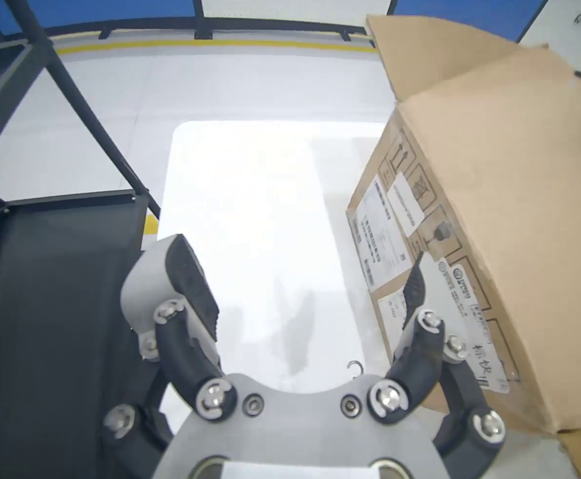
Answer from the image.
Question: The dark shelf at (54,297) or the labelled box wall at (423,238), farther from camera?
Answer: the dark shelf

Question: Which is closer to where the photo was taken from, pixel (392,175) or pixel (463,151)?
Answer: pixel (463,151)

Question: Find the depth of pixel (394,184). Use millimeters.
Answer: 217 mm

Question: Can you tell me which is farther away, pixel (157,162) or pixel (520,39)?
Answer: pixel (520,39)

Question: So how far away from us is pixel (527,469) in this picture (millimeters)?
Answer: 191 mm

Question: Camera distance of pixel (449,426) (millimeters)?
Answer: 65 mm

Question: Find the distance between pixel (449,426) and the labelled box wall at (423,238). Use millimeters.
Answer: 145 mm

Question: how far between pixel (157,162) and the dark shelf at (54,297)
Use millimeters.
Answer: 886 mm

